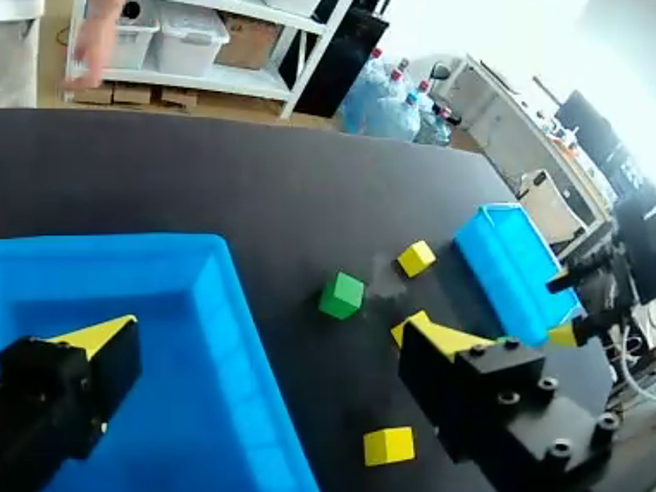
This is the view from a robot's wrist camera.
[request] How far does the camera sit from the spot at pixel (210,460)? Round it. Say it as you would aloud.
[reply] twenty-two centimetres
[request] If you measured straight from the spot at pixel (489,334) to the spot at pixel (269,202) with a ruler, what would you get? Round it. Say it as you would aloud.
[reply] thirty-five centimetres
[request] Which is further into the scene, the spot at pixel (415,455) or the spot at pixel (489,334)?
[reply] the spot at pixel (489,334)
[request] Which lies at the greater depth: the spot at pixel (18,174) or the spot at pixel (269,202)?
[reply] the spot at pixel (269,202)
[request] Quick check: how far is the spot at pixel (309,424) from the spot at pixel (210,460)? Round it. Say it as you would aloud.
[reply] nine centimetres
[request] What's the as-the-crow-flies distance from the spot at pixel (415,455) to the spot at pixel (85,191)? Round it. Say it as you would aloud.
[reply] forty centimetres
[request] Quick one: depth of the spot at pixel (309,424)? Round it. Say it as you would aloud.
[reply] twenty-seven centimetres
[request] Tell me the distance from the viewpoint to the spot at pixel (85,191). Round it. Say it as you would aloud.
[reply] twenty-seven centimetres
